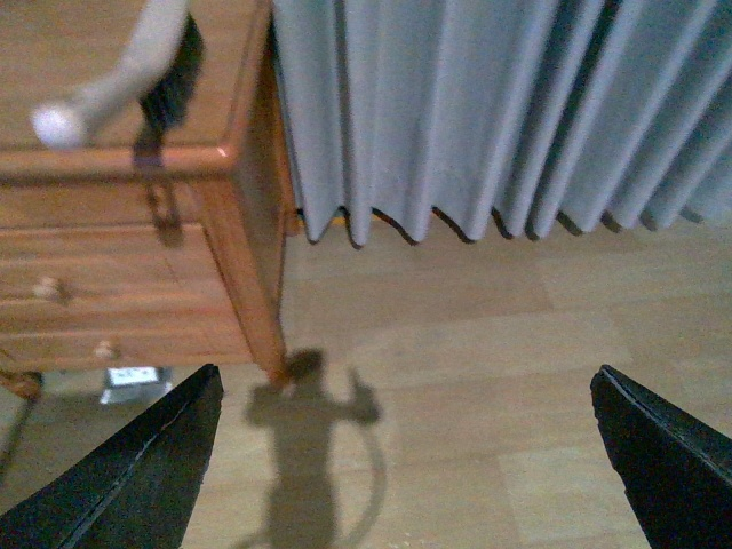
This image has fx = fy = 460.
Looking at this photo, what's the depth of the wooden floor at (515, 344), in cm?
About 80.2 centimeters
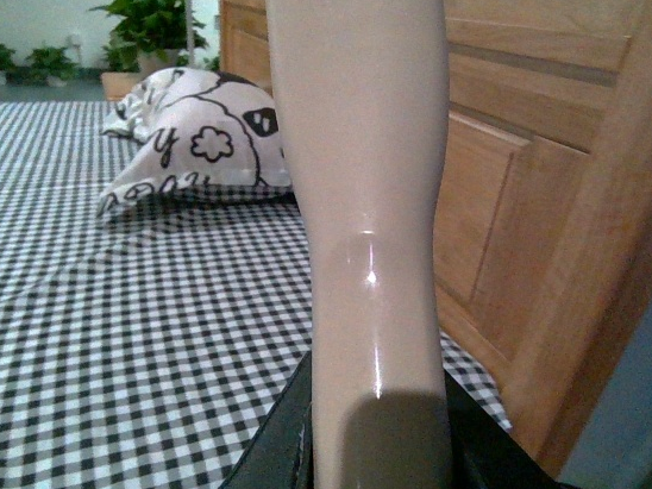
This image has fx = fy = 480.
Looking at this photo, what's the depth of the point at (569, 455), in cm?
About 51.5 centimeters
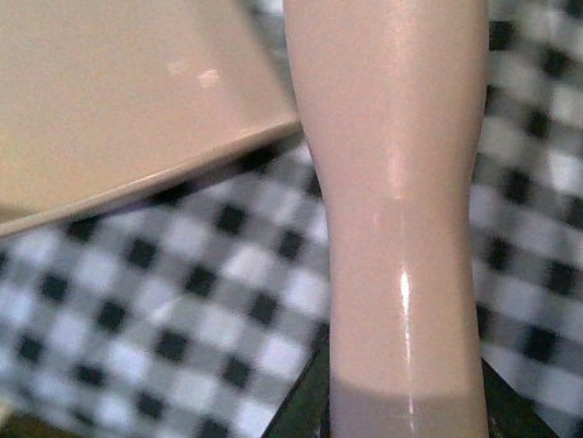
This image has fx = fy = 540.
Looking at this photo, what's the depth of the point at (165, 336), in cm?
About 16.1 centimeters
